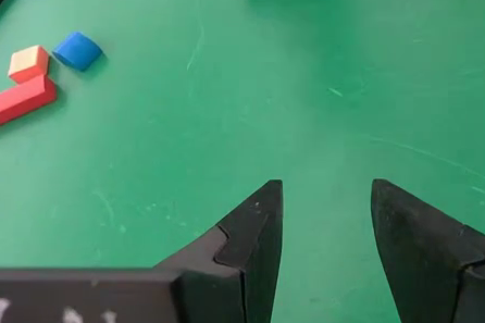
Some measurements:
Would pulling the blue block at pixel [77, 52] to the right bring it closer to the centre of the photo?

Yes.

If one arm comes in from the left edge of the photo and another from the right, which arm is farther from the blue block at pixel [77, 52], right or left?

Right.

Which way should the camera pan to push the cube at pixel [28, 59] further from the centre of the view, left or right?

Right.

